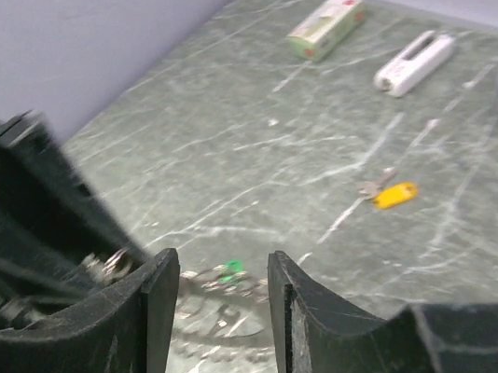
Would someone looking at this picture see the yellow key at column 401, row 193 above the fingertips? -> Yes.
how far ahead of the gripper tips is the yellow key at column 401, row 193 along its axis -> That'd be 0.193 m.
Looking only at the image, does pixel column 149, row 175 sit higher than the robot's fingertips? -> Yes.
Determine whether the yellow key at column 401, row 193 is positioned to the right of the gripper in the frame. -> yes
